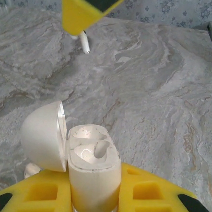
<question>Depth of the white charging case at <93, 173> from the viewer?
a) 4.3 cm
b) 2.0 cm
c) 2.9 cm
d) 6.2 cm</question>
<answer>d</answer>
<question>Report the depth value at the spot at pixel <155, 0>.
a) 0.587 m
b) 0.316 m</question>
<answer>a</answer>
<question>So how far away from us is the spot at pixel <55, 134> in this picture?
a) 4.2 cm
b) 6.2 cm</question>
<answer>b</answer>
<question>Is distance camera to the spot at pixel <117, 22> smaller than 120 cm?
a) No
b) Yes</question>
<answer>b</answer>
